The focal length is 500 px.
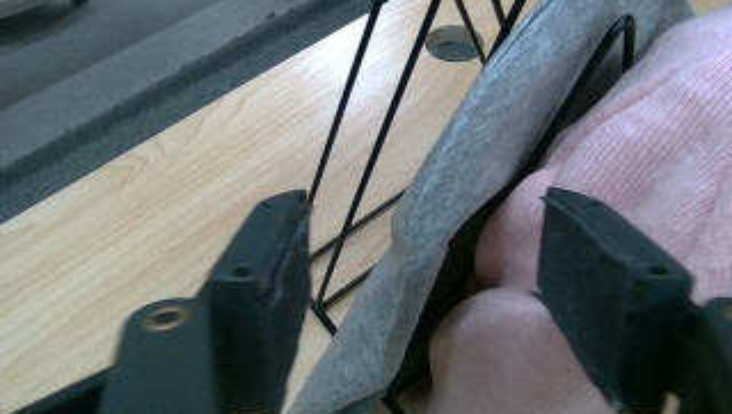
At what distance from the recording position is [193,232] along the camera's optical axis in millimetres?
321

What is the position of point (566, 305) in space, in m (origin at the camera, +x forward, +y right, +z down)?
(0.088, 0.036, 0.018)

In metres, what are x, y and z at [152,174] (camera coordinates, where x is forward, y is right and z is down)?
(0.351, -0.150, -0.023)

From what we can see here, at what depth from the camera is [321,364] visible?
7.62 inches

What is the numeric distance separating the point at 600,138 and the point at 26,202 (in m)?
1.263

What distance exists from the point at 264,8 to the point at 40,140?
0.698 m

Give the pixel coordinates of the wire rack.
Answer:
[399,90]

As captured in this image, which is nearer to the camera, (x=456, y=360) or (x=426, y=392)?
(x=456, y=360)

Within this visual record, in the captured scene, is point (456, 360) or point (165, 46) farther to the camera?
point (165, 46)

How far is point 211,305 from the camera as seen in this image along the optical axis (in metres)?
0.074

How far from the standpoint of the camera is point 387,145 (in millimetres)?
352

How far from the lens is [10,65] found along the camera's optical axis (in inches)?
54.14

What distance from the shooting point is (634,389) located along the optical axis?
72 mm

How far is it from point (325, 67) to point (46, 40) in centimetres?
140.8

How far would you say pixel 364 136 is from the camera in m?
0.358

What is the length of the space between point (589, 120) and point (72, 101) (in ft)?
4.652

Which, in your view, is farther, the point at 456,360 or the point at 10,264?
the point at 10,264

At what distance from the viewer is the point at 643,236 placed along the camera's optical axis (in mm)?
77
